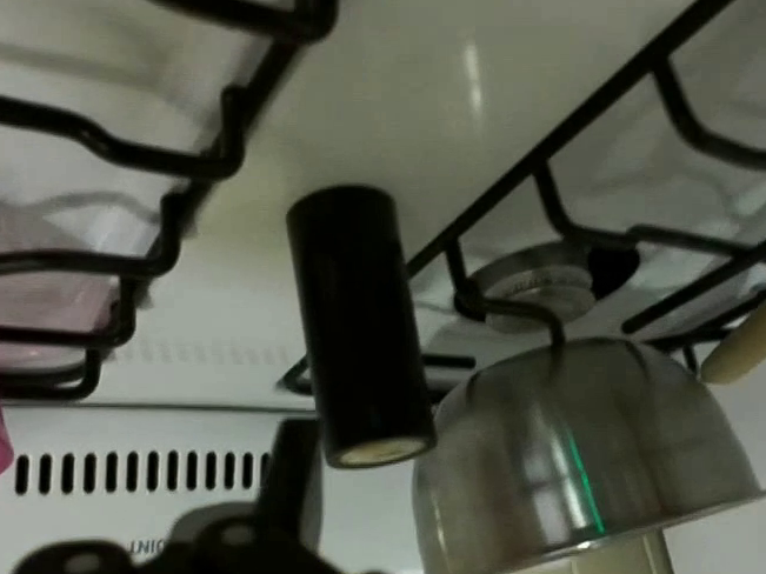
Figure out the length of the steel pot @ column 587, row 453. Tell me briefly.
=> Around 0.141 metres, longest side.
